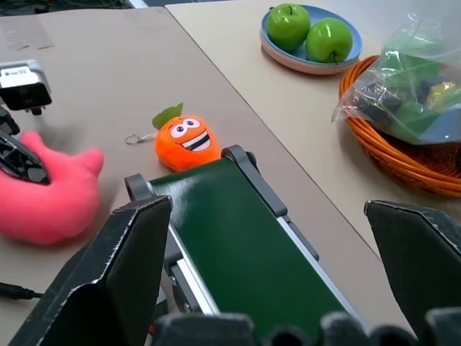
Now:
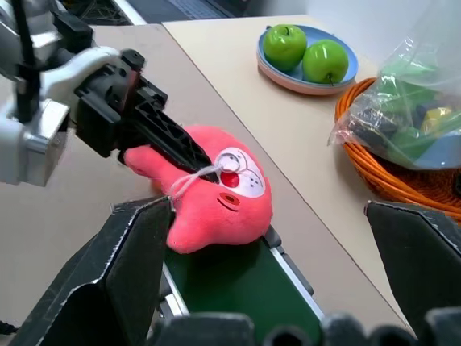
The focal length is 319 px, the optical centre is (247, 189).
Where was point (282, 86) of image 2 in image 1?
[286, 66]
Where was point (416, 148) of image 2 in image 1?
[420, 123]
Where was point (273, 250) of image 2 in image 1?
[280, 219]
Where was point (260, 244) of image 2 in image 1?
[267, 213]
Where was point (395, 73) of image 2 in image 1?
[399, 47]
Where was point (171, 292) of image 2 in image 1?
[182, 257]
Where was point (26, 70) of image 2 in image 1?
moved
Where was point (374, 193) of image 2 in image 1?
[378, 169]
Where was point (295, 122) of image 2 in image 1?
[299, 101]
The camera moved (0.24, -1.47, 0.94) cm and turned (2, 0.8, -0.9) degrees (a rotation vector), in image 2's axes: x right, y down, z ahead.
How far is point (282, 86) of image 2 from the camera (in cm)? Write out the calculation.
In image 1: (286, 66)
Lens distortion: small
Corrected for the turn = (286, 66) rotated by (-2, -0.8, 0.9) degrees = (283, 79)
Shift in y = 79 − 86 = -7 px, too small to triangulate
Depth by eye ≈ 55.5 cm
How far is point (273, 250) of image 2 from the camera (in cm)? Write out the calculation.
In image 1: (280, 219)
Lens distortion: small
Corrected for the turn = (280, 219) rotated by (-2, -0.8, 0.9) degrees = (275, 231)
Shift in y = 231 − 250 = -19 px
Pixels from centre = 231 − 189 = 42 px
Depth = (focal length × move down − pixels from centre × move ahead) ÷ shift = (319 × (-1.47) − 42 × 0.94) ÷ (-19) = (-468.93 − 39.48) ÷ (-19) = -508.41 ÷ (-19) = 26.8 cm
